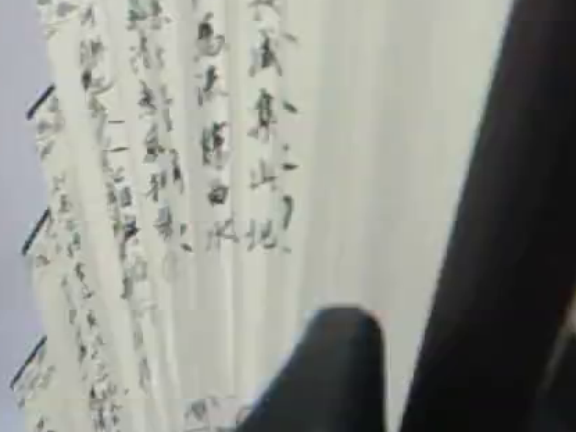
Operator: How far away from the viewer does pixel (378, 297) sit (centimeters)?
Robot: 20.7
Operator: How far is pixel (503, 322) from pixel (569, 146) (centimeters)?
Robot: 1.6
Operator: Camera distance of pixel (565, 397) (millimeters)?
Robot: 96
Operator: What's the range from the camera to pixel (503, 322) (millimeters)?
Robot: 85
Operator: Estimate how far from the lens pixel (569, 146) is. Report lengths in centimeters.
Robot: 7.5
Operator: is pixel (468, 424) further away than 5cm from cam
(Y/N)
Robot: Y.
